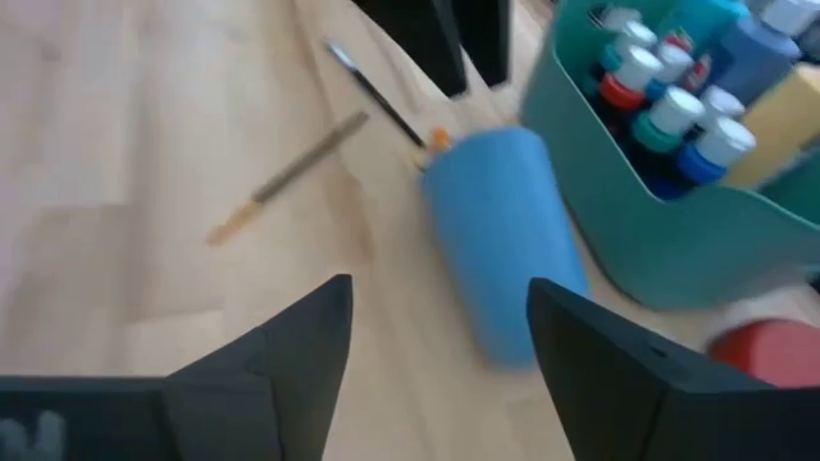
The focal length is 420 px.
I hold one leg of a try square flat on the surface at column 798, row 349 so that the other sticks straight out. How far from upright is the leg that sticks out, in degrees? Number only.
1

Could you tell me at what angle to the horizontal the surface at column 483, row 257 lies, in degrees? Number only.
60

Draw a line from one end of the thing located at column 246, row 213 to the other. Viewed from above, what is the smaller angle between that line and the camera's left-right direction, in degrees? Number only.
61

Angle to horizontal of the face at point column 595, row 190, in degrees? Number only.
81

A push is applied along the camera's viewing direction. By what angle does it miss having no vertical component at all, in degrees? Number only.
50

